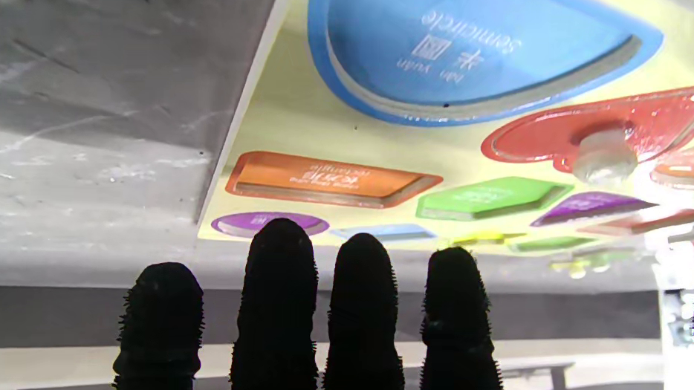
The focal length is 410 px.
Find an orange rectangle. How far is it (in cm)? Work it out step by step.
Position in the image: (329, 179)
Edge pixels: (232, 171), (425, 190)
Span in the image = sqrt((425 - 232)^2 + (190 - 171)^2) = 194 px
Real span: about 6.5 cm
Depth = focal length * real span / span in the image = 410 * 6.5 / 194 = 13.7 cm
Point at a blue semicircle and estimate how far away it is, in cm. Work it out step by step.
Position in the image: (470, 41)
Edge pixels: (310, 49), (660, 49)
Span in the image = 660 - 310 = 350 px
Real span: about 5.9 cm
Depth = focal length * real span / span in the image = 410 * 5.9 / 350 = 6.9 cm
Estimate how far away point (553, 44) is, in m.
0.067
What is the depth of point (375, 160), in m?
0.114
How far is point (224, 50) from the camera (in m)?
0.071
